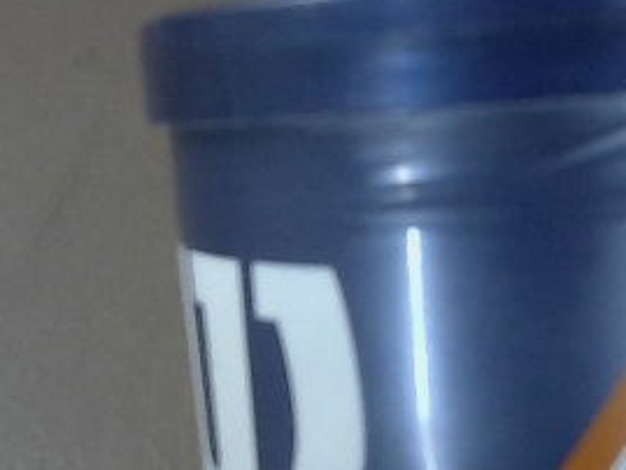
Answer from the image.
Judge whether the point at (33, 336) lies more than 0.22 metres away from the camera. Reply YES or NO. NO.
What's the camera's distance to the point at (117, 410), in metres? Approx. 0.171 metres.
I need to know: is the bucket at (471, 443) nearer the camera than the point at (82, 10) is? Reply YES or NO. YES.
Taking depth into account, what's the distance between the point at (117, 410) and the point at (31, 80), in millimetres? Approx. 52 millimetres.
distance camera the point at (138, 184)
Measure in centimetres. Approx. 16.6 centimetres.
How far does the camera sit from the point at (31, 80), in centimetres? Approx. 16.5 centimetres.
